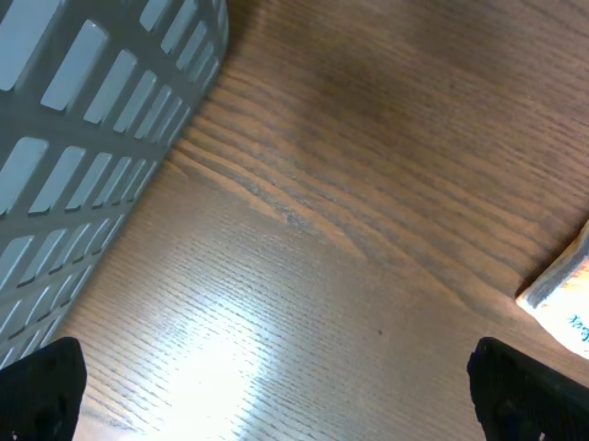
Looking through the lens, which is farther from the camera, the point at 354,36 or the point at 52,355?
the point at 354,36

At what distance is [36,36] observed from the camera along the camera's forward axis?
97mm

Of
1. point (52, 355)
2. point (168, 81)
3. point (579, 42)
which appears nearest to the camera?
point (52, 355)

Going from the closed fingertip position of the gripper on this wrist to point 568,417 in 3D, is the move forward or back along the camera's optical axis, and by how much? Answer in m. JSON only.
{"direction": "back", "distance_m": 0.030}

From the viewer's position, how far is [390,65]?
270 mm

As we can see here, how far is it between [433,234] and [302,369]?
0.129 m

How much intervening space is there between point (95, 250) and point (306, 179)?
0.146 meters

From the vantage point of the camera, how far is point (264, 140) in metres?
0.274

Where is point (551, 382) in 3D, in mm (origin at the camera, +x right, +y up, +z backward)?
(45, -29, -72)

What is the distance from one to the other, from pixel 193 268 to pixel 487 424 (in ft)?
0.731

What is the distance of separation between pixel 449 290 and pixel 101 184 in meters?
0.225

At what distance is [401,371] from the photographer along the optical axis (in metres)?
0.274

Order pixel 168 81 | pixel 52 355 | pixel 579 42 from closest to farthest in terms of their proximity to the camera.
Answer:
1. pixel 52 355
2. pixel 168 81
3. pixel 579 42

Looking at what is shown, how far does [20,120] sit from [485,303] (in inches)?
10.82

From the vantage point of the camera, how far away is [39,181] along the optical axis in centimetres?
13.9

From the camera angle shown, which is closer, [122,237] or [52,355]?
[52,355]

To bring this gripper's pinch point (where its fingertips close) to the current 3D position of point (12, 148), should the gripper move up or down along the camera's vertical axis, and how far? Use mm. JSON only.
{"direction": "up", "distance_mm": 55}

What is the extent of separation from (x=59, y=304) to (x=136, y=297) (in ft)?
0.166

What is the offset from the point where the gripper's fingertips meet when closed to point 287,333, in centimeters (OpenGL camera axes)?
(0.1, -4.5, -18.2)

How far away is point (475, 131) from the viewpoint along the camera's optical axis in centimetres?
26.9

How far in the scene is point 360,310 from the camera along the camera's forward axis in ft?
0.900

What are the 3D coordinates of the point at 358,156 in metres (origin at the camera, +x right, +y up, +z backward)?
(0.043, 0.044, -0.272)

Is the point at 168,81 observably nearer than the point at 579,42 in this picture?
Yes

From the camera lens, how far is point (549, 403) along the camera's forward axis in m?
0.069

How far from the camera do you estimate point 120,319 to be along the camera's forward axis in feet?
0.922

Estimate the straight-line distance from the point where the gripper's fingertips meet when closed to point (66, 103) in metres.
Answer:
0.105

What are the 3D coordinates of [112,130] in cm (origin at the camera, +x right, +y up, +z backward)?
(-8.0, 4.0, -17.1)
